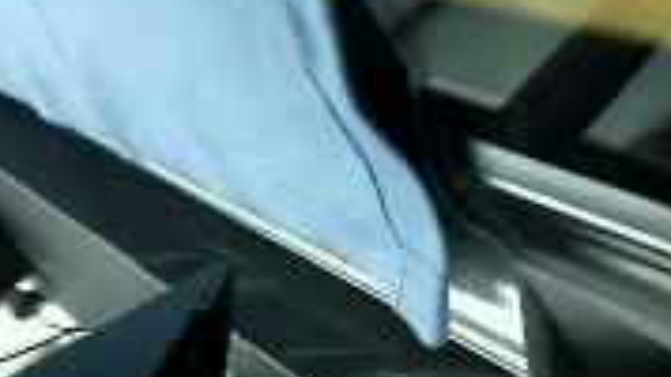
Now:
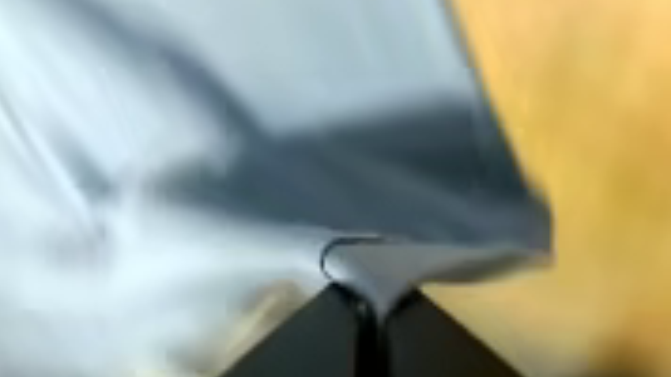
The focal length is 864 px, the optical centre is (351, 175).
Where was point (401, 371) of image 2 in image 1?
on the gripper
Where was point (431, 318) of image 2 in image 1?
on the gripper
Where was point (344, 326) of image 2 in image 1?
on the gripper
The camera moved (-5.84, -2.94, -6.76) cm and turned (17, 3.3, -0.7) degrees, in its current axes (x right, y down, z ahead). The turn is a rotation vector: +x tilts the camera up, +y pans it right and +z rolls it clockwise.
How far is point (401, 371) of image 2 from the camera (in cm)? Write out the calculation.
In image 1: it moves with the camera, so can't triangulate
Depth by eye ≈ 12.1 cm
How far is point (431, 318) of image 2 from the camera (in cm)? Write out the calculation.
In image 1: it moves with the camera, so can't triangulate
Depth by eye ≈ 13.8 cm
